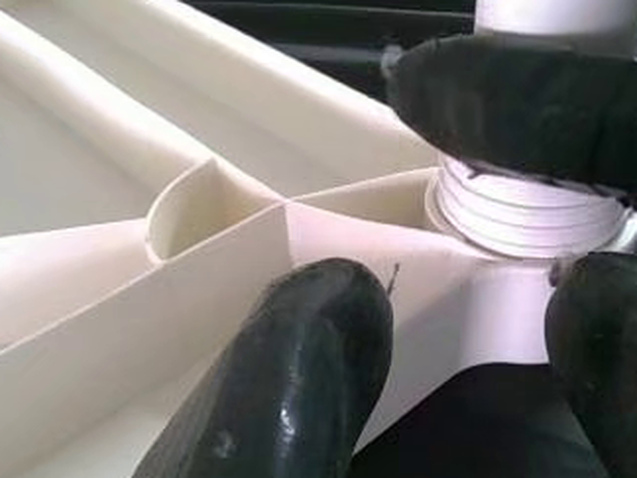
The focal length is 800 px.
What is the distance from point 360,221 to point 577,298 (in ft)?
0.360

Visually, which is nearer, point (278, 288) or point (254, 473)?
point (254, 473)

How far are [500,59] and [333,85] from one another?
3.91 inches

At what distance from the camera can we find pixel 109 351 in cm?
19.0

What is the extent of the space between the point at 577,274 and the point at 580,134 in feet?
0.188

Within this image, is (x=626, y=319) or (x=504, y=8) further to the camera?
(x=504, y=8)

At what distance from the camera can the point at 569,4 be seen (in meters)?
0.148

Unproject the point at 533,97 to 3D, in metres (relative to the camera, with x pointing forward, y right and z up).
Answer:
(0.148, 0.041, 0.027)

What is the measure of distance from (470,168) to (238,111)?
0.125 m

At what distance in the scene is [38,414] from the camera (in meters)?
0.183

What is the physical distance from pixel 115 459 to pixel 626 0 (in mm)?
142

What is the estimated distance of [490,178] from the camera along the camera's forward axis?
6.97 inches

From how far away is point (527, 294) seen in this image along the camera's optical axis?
0.617 feet

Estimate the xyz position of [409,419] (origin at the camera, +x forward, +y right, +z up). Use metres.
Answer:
(0.204, 0.024, -0.047)

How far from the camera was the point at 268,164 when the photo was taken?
0.854 feet

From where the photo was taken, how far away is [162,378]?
0.641 ft

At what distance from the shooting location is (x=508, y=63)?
0.151 metres

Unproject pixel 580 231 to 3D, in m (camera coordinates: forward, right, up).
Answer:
(0.179, 0.061, 0.002)

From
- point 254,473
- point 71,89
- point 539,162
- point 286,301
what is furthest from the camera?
point 71,89

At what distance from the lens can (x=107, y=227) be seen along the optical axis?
205mm

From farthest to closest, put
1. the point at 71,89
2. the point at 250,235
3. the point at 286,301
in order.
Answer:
the point at 71,89 → the point at 250,235 → the point at 286,301

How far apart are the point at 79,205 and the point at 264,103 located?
0.219ft

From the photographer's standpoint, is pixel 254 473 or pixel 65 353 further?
pixel 65 353
